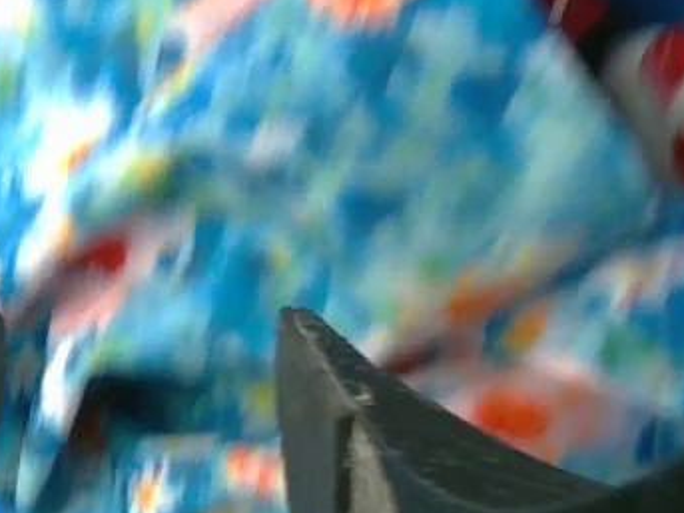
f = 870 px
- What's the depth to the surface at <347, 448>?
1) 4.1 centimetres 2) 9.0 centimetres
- 2)
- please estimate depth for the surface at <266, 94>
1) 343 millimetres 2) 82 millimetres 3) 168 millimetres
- 3)
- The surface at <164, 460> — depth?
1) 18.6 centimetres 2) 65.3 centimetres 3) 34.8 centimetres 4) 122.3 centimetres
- 1)
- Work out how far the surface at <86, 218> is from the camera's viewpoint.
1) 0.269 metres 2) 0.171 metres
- 2)
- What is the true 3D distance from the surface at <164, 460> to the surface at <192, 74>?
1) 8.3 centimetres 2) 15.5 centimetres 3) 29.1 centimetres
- 1)
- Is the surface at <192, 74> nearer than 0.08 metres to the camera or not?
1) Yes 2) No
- 2)
